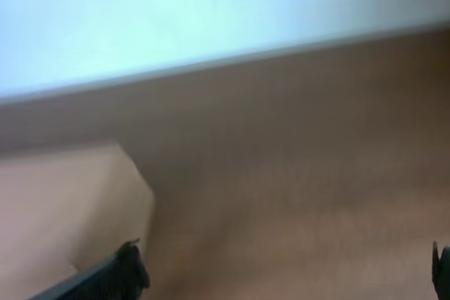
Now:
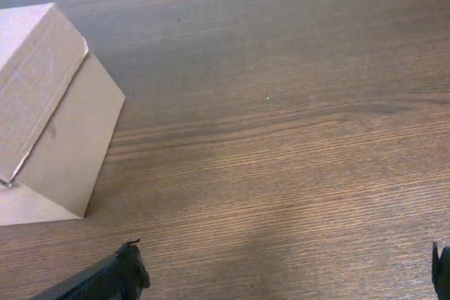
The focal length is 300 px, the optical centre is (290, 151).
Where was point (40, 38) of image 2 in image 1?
[111, 173]
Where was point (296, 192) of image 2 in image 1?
[286, 272]
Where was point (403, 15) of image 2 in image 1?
[362, 121]
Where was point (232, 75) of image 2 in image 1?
[235, 174]
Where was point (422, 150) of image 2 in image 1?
[374, 235]
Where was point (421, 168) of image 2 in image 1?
[373, 250]
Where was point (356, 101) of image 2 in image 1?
[327, 196]
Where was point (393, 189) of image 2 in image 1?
[353, 266]
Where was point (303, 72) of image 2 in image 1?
[288, 172]
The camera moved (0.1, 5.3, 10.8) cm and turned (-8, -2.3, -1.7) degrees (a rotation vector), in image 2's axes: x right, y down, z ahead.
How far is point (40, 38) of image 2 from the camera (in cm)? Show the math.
Match in image 1: (111, 173)
Lens distortion: small
With the camera's turn undone = (111, 173) rotated by (8, 2.3, 1.7) degrees = (127, 126)
Parallax in y = 126 - 38 = 88 px
Pixels from centre = 126 - 151 = -25 px
Depth = (focal length · move down - pixels from centre · move ahead) / parallax = (300 · 5.3 - (-25) · 10.8) / 88 = (1590 - (-270)) / 88 = 1860 / 88 = 21.1 cm
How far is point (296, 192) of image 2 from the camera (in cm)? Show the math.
Match in image 1: (286, 272)
Lens distortion: small
With the camera's turn undone = (286, 272) rotated by (8, 2.3, 1.7) degrees = (295, 226)
Parallax in y = 226 - 192 = 34 px
Pixels from centre = 226 - 151 = 75 px
Depth = (focal length · move down - pixels from centre · move ahead) / parallax = (300 · 5.3 - 75 · 10.8) / 34 = (1590 - 810) / 34 = 780 / 34 = 22.9 cm
